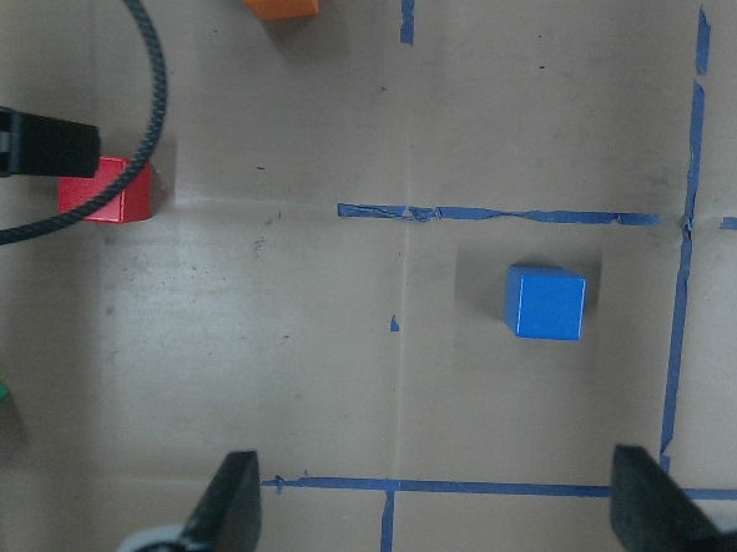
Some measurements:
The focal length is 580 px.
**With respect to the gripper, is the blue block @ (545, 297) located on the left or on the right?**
Right.

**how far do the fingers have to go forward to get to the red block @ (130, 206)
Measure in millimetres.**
294 millimetres.

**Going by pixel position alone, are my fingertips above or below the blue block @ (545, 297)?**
Below.

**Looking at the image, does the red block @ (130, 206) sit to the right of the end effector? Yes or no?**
No.

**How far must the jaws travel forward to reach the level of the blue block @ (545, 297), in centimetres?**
27.7 centimetres.

